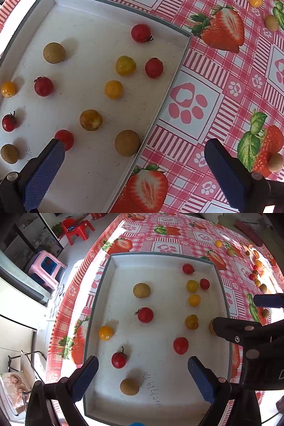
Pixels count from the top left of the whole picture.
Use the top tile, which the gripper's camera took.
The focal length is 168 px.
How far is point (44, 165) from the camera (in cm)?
7.7
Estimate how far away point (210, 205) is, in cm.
15.8
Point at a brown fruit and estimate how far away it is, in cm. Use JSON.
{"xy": [127, 142], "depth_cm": 15.6}
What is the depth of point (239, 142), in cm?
16.9
